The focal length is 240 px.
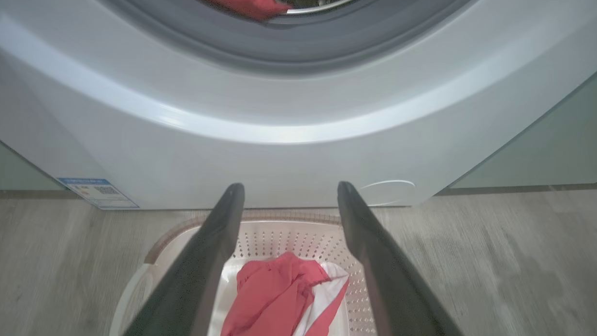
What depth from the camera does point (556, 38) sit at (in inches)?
7.63

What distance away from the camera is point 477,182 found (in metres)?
0.458

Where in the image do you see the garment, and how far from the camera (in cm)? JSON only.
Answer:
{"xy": [275, 297], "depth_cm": 31.7}

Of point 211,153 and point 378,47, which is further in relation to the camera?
point 211,153

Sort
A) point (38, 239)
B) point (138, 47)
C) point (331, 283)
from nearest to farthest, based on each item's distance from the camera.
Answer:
1. point (138, 47)
2. point (331, 283)
3. point (38, 239)

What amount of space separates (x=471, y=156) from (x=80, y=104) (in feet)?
1.606

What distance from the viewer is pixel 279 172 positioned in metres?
0.347

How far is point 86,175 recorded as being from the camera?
1.075 ft

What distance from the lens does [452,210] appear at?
0.548m

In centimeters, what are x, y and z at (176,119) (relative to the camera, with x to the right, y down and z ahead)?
(-13.1, -5.2, 25.7)

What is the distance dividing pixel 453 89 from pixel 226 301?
442 millimetres

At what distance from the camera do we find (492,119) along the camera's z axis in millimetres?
279

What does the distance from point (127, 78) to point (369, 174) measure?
1.071 ft

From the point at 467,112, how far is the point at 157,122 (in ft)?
1.124

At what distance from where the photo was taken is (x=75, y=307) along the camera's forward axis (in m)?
0.373

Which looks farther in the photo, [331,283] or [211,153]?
[331,283]

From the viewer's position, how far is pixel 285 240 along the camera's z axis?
14.78 inches

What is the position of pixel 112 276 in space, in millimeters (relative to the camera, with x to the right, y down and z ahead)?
(-332, 195, 405)
